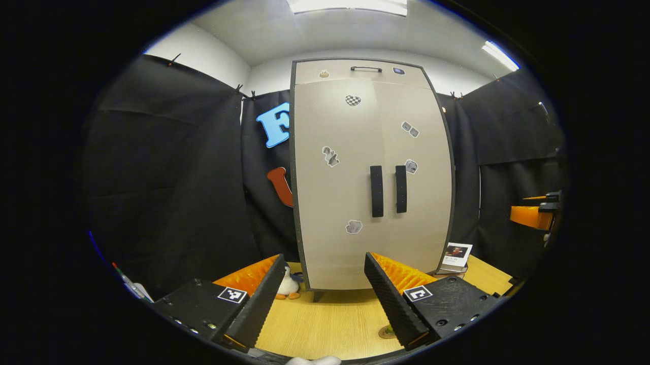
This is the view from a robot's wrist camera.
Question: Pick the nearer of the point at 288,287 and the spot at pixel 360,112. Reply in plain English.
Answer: In the depth comparison of the point at 288,287 and the spot at pixel 360,112, the closer one is the spot at pixel 360,112.

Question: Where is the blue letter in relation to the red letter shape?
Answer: The blue letter is above the red letter shape.

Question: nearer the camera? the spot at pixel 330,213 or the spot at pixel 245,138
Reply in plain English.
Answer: In the depth comparison of the spot at pixel 330,213 and the spot at pixel 245,138, the closer one is the spot at pixel 330,213.

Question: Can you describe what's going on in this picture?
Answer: A fisheye view shows two black and orange gripper fingers reaching toward a pale cabinet with dark handles and several stickers on its front. Black curtains surround the area, with a blue letter F and a red letter shape hanging to the left of the cabinet. A few small items sit around the cabinet's base.

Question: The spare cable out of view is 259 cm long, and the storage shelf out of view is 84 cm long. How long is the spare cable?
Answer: 259 cm

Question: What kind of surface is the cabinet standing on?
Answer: A light wooden surface

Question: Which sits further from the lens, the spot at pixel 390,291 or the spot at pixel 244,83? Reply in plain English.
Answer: Between the spot at pixel 390,291 and the spot at pixel 244,83, the one that lies farther from the camera is the spot at pixel 244,83.

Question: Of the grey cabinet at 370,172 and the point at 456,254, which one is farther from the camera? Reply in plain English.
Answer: In terms of distance to the camera, between the point at 456,254 and the grey cabinet at 370,172 the larger belongs to the point at 456,254.

